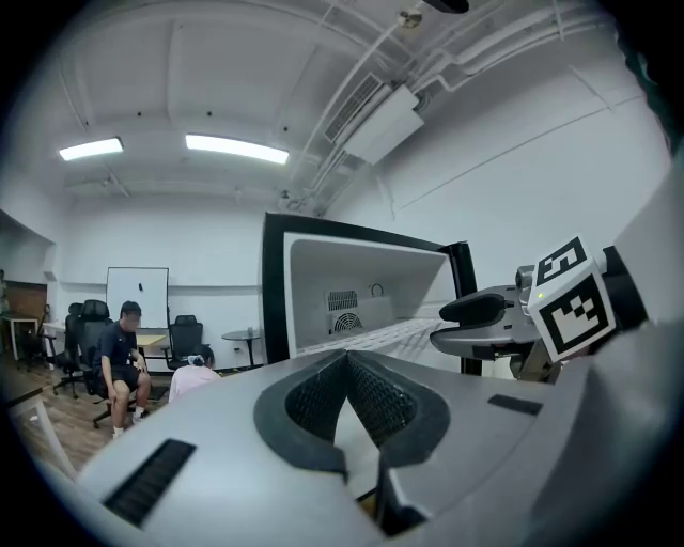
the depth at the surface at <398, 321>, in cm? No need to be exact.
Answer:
48 cm
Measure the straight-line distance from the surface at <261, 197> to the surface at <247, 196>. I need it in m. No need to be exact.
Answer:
0.25 m
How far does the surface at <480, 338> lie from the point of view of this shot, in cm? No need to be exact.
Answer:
13 cm
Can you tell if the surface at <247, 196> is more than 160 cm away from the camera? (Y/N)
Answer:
Y
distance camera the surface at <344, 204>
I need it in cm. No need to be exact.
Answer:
288 cm
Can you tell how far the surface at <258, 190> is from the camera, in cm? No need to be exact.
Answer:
243 cm
